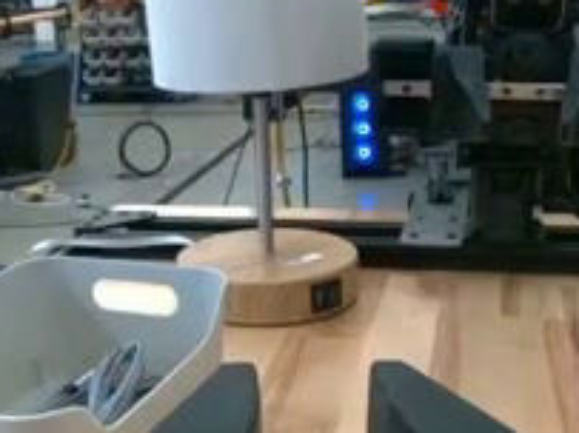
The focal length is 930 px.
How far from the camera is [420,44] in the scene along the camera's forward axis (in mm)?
580

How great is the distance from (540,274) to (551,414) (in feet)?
0.618

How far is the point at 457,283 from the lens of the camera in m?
0.619

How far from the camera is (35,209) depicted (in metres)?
3.427

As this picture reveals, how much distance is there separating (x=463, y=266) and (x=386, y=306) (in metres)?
0.092

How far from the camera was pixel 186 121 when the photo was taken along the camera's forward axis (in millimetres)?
4120

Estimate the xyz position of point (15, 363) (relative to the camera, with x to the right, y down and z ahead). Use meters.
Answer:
(-0.152, 0.081, 0.501)

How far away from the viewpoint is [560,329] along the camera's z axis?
550 mm

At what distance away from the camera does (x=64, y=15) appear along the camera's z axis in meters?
3.914

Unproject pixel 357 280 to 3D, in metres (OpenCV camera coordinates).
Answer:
(0.046, 0.045, 0.641)

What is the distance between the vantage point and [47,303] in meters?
0.525

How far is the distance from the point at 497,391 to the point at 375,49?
0.777 ft

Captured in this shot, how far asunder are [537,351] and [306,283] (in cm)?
14.6

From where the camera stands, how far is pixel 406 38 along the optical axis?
58.5 centimetres

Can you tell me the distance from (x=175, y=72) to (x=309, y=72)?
81 mm

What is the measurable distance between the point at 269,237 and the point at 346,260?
2.22 inches

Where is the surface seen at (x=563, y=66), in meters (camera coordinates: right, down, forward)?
(0.159, -0.087, 0.555)

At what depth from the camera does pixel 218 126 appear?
4081 millimetres
